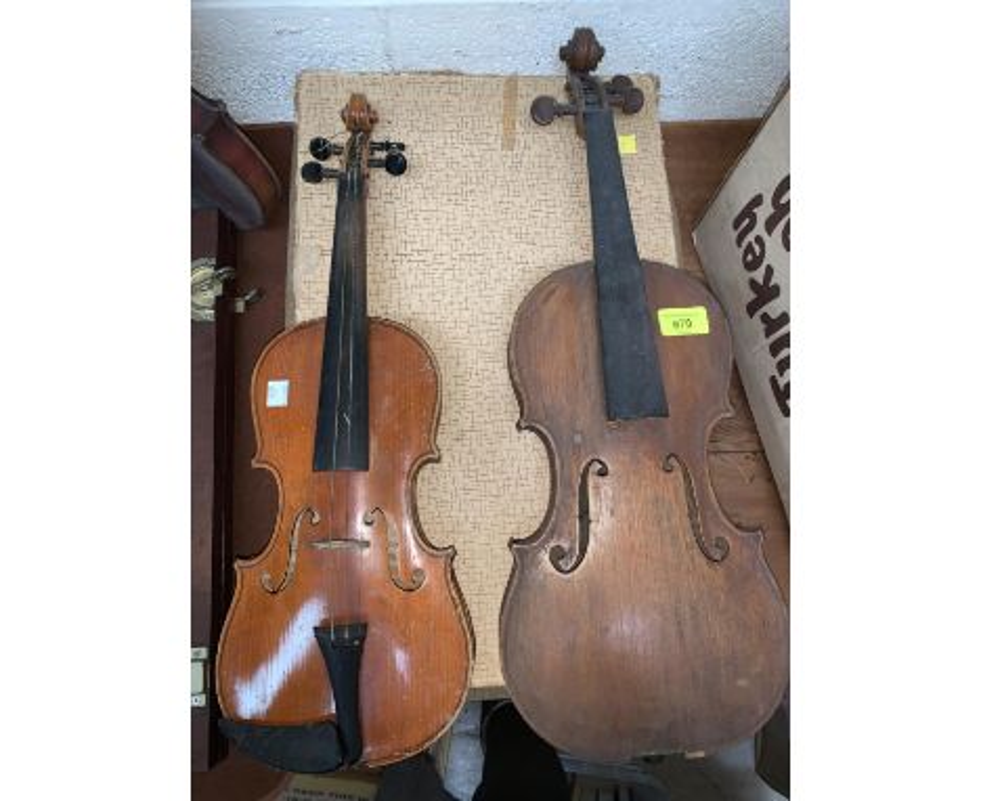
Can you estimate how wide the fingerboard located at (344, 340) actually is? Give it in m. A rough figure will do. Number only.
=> 0.04
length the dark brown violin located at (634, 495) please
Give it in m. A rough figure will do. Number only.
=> 0.58
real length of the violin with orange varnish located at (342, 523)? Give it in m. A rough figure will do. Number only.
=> 0.56
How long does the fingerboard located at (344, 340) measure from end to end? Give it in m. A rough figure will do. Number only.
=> 0.25
